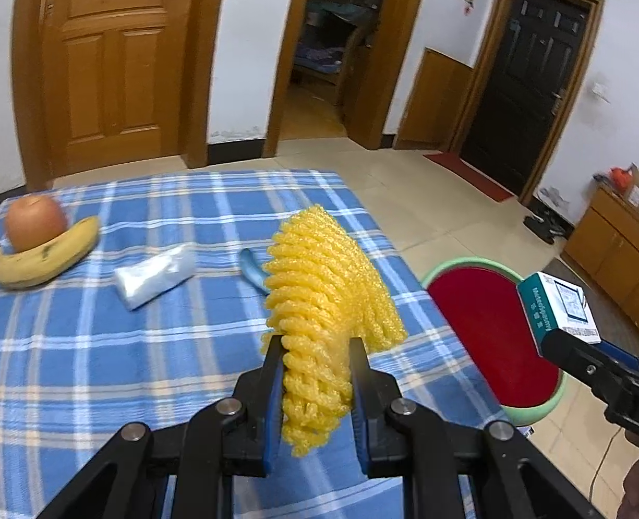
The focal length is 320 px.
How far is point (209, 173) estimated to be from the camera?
1.417 ft

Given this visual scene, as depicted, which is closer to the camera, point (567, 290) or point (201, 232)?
point (567, 290)

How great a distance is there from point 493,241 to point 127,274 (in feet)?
6.012

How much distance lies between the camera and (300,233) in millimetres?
147

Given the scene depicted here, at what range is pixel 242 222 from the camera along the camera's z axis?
1.170 feet

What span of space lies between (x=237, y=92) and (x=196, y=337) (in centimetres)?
155.4

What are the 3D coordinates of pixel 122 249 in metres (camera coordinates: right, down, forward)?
(-0.203, -0.011, 0.286)

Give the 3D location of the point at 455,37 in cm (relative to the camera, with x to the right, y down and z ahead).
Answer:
(108.0, -178.3, 194.5)

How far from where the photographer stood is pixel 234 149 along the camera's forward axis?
1.665 metres

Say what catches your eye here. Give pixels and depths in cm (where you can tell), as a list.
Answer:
- clear plastic bag (156, 275)
- blue checked cloth (64, 362): 18.2 cm
- red bucket (492, 331): 46.6 cm
- apple (35, 222)
- banana (48, 256): 21.9 cm
- yellow foam net (330, 305)

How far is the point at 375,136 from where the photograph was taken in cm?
226.2

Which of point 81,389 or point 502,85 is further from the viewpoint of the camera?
point 502,85

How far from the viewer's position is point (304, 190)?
0.438 meters

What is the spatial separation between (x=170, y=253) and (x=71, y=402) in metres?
0.151

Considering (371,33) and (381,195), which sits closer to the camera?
(381,195)

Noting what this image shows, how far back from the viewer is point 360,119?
7.510 feet

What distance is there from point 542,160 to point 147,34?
2830 millimetres

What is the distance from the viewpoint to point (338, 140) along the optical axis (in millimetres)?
2332
